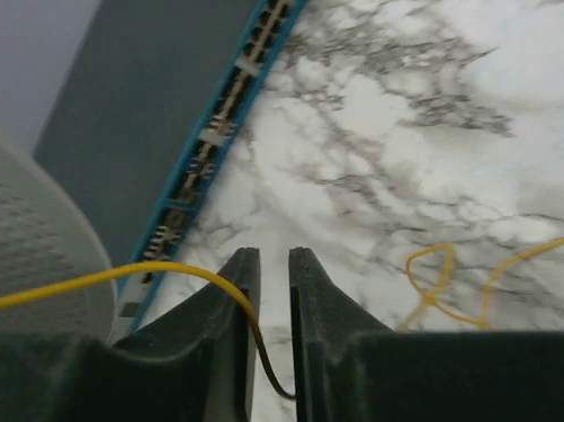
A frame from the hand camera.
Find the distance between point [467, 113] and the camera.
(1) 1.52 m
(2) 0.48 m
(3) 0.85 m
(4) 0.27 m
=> 4
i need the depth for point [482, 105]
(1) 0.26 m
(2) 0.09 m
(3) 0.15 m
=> 1
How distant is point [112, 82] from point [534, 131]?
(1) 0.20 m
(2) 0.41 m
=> 2
